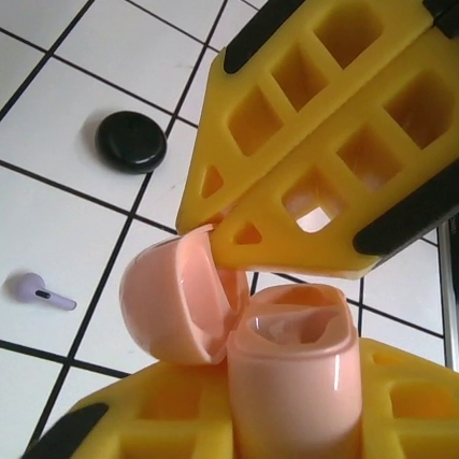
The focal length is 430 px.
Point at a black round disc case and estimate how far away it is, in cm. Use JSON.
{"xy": [132, 141], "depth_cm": 29.7}
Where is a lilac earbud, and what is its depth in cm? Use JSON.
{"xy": [40, 289], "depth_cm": 23.7}
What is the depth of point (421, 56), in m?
0.070
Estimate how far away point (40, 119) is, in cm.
28.9
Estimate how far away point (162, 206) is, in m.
0.309
